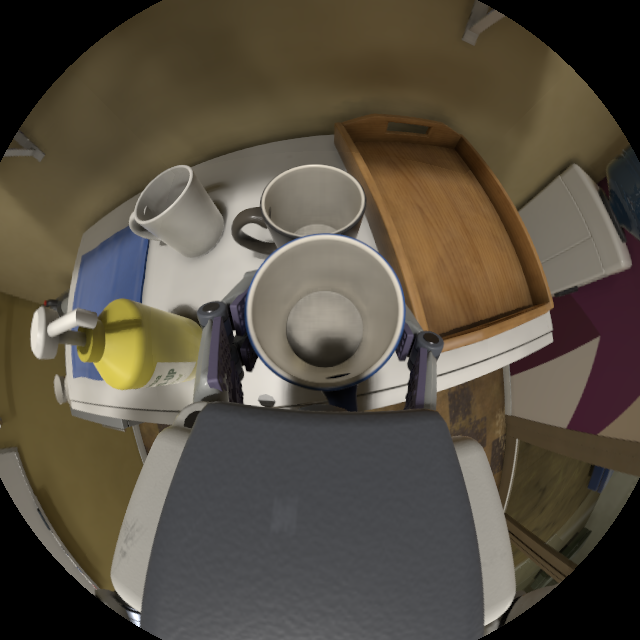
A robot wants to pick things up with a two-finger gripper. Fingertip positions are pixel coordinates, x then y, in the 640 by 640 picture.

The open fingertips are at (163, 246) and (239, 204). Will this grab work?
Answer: No

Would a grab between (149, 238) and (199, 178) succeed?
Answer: Yes

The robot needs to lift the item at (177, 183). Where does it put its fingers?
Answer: [[148, 236], [204, 180]]

